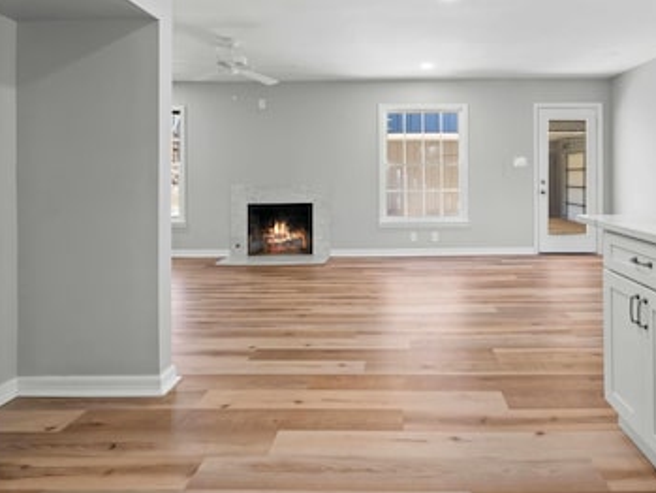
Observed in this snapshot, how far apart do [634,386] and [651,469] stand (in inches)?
11.1

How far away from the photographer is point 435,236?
8.02 meters

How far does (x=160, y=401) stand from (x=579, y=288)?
4.00m

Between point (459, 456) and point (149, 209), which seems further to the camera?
point (149, 209)

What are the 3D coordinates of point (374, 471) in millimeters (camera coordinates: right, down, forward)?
(175, 791, 2126)

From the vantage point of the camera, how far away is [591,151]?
7.77 meters

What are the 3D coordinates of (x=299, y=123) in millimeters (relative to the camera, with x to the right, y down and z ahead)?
(-352, -1681, 8070)

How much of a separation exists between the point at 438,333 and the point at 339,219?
14.1ft

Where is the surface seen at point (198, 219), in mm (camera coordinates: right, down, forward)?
(-1725, -387, 8333)

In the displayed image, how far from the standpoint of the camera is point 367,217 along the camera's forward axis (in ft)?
26.5

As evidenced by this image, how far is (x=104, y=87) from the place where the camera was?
296cm

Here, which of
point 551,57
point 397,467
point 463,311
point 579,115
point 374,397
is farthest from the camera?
point 579,115

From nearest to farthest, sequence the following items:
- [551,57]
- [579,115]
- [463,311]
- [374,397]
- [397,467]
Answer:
[397,467] → [374,397] → [463,311] → [551,57] → [579,115]

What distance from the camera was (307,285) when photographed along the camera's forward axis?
239 inches

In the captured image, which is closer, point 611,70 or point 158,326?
point 158,326

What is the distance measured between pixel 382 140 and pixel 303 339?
458 cm

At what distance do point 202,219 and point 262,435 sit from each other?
6135mm

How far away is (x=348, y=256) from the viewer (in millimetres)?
8097

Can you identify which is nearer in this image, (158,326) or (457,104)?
(158,326)

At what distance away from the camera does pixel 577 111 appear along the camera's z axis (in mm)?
7711

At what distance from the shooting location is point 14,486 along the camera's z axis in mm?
2184

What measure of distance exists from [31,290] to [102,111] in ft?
3.09

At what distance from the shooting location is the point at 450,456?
7.23 feet
